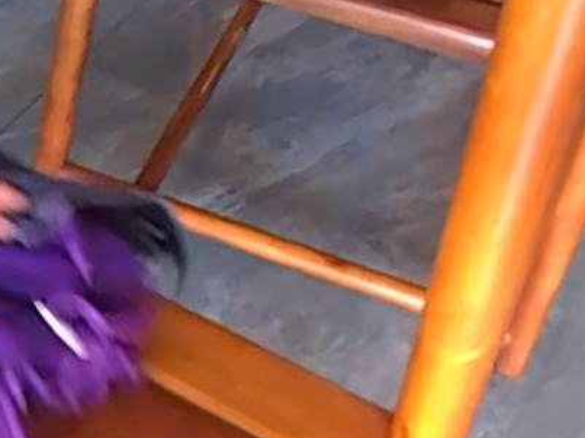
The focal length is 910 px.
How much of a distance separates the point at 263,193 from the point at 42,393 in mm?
803

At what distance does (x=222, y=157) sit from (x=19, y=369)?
81.1 cm

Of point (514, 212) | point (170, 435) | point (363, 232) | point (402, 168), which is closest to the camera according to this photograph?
point (514, 212)

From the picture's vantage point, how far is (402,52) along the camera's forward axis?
4.831ft

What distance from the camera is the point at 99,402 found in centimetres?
45.1

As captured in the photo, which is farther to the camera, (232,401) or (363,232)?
(363,232)

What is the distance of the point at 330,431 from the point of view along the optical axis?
48.0 cm

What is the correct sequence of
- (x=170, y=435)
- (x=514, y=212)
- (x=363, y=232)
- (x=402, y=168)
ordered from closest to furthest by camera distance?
(x=514, y=212) → (x=170, y=435) → (x=363, y=232) → (x=402, y=168)

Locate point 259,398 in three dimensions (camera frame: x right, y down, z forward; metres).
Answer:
(-0.019, 0.093, 0.482)

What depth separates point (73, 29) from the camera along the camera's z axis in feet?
2.855

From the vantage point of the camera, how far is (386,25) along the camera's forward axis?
75.8cm

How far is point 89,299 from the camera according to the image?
1.511 feet

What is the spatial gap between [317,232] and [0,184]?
706 mm

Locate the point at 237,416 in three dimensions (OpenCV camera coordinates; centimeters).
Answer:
(-3.0, 10.1, 47.4)

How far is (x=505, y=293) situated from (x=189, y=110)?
81.4 centimetres

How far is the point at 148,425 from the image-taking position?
0.456 meters

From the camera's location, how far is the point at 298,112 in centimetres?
138.1

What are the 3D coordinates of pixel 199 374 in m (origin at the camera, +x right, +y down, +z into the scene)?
(-0.050, 0.082, 0.481)

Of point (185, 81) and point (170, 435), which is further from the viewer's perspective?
point (185, 81)

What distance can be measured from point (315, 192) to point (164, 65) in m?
0.337

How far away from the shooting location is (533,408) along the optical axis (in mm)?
1053

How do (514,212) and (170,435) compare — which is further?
(170,435)

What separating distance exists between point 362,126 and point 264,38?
0.253 m
